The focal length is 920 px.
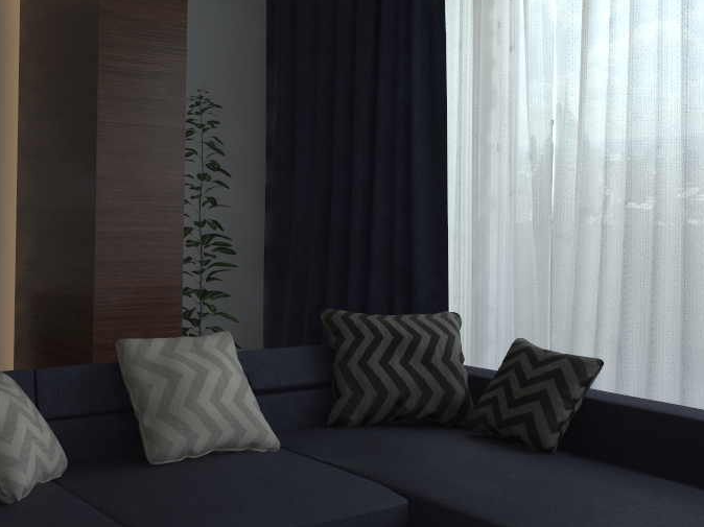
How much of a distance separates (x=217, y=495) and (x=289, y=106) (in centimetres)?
345

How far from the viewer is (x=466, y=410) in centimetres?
365

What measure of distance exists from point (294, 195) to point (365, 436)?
2584mm

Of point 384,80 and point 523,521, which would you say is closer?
point 523,521

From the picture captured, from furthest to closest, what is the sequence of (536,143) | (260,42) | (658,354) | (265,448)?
1. (260,42)
2. (536,143)
3. (658,354)
4. (265,448)

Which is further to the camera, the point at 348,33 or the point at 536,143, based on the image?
the point at 348,33

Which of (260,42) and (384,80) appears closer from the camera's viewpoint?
(384,80)

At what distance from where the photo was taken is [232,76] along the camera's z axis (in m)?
5.70

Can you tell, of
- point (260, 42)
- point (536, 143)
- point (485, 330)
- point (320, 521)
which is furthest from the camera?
point (260, 42)

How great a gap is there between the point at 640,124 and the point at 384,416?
5.26 ft

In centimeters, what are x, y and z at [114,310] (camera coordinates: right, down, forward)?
(-108, 21, 415)

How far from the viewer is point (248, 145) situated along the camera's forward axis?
5794 mm

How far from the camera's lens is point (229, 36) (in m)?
5.66

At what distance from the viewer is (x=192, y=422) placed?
3.00m

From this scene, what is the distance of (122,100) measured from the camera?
412 centimetres

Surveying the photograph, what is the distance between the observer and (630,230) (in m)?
3.91

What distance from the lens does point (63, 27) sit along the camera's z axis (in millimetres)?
4344

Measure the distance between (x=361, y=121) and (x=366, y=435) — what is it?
2205 millimetres

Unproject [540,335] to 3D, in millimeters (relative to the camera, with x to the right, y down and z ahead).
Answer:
(857, 326, 4322)

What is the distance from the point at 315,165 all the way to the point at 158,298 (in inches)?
60.5

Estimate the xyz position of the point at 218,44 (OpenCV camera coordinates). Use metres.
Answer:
(-0.82, -1.36, 5.62)

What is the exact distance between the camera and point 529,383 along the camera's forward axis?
133 inches

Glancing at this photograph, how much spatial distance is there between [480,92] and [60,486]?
9.11 feet
